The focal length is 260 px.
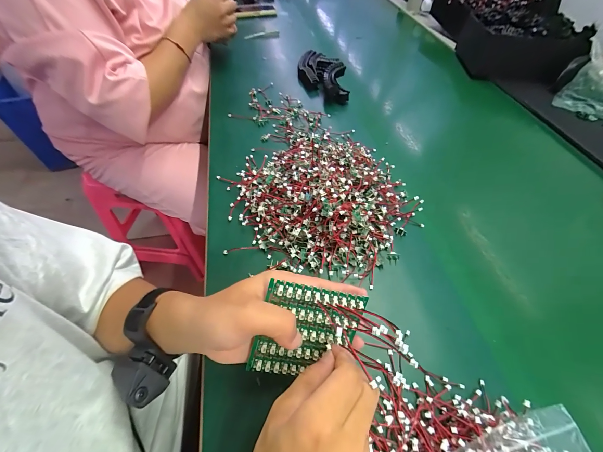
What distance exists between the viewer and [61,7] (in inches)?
16.43

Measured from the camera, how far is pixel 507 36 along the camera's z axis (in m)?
0.650

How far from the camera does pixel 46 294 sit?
0.234 m

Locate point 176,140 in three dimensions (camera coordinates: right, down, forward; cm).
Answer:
(-31.1, -21.3, 65.9)

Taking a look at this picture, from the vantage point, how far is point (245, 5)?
985mm

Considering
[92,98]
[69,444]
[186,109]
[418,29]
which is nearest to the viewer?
[69,444]

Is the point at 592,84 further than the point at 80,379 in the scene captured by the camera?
Yes

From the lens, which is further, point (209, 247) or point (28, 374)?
point (209, 247)

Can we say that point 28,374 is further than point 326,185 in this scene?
No

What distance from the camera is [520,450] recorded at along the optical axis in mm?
198

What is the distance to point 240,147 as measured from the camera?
48.1 centimetres

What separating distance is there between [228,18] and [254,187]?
0.447m

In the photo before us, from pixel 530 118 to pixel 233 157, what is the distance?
0.801 meters

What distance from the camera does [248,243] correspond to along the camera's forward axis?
1.182 feet

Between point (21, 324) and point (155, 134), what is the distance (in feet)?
1.750

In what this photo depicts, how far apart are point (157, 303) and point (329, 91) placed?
0.510 metres

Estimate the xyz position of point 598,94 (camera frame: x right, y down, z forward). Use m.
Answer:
(0.664, -0.295, 0.592)

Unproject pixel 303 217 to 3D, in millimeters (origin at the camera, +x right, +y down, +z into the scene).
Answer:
(3, -11, 340)

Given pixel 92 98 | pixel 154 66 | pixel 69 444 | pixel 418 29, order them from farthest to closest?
pixel 418 29 → pixel 154 66 → pixel 92 98 → pixel 69 444

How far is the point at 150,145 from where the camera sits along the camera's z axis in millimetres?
631

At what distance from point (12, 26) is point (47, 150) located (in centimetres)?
126.0

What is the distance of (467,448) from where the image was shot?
0.692 ft

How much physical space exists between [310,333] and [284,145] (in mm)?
356
